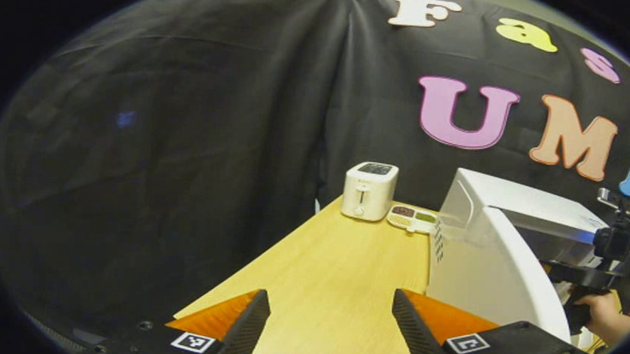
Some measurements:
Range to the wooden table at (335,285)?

14.8 in from the camera.

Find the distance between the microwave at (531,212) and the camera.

The depth is 9.6 in.

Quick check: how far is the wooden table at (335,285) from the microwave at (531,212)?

approx 13.9 in

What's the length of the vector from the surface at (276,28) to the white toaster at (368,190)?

It comes to 22.2 in.

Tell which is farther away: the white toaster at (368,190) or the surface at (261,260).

The white toaster at (368,190) is the more distant one.

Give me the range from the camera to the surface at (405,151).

Looks like 29.8 in.

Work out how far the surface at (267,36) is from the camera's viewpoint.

The camera is 20.7 in from the surface at (267,36).

